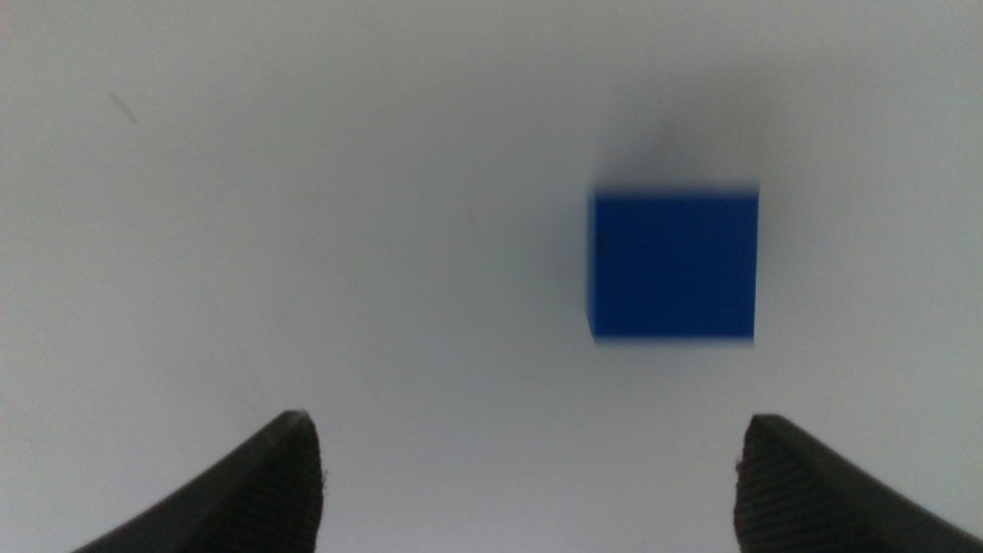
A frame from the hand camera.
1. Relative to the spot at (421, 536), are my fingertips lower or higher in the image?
The fingertips are higher in the image.
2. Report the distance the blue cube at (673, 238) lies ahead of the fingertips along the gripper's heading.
Something like 10.4 centimetres.
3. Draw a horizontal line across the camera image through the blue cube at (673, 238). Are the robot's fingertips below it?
Yes.
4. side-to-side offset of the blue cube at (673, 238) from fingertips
Approximately 4.9 centimetres right.
